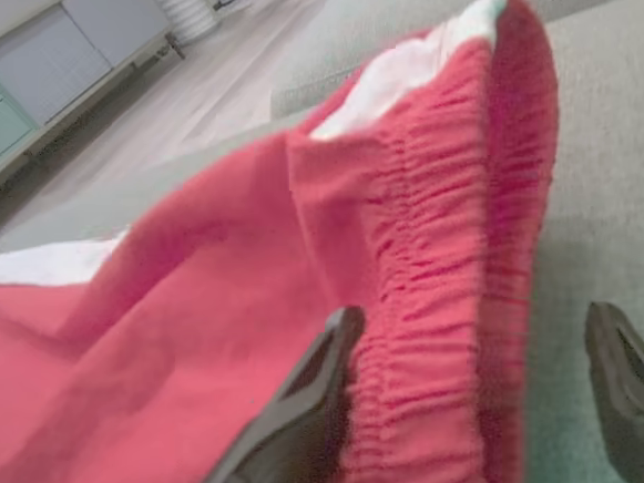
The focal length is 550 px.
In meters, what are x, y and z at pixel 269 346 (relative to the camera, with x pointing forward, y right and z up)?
(0.135, -0.012, -0.025)

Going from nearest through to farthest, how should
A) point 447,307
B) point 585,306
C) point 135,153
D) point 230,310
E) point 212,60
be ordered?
point 447,307 → point 585,306 → point 230,310 → point 135,153 → point 212,60

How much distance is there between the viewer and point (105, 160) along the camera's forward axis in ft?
7.532

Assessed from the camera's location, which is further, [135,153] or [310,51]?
[135,153]

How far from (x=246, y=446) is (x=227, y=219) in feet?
0.263

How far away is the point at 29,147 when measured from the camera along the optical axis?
2.421m

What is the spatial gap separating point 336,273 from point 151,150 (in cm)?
205.6

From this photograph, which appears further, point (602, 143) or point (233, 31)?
point (233, 31)

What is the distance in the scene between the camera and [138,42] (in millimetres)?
2950

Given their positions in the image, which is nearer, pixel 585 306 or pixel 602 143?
pixel 585 306

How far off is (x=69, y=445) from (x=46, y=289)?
10.4cm

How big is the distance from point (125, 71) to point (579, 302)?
10.309 ft

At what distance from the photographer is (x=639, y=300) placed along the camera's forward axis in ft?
0.367

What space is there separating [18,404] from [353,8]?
51.6cm

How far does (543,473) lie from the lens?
3.86 inches

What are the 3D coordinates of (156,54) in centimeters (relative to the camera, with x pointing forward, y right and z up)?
(334.4, -85.7, 100.4)

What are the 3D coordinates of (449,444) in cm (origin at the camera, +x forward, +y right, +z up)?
(7.8, 1.8, -3.0)

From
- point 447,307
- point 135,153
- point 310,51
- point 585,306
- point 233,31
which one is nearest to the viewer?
point 447,307

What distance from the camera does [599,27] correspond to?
237 mm

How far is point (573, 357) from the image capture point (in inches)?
4.40

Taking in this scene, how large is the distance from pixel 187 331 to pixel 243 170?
42 mm

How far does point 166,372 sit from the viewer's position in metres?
0.146

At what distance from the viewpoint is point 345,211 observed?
0.370ft
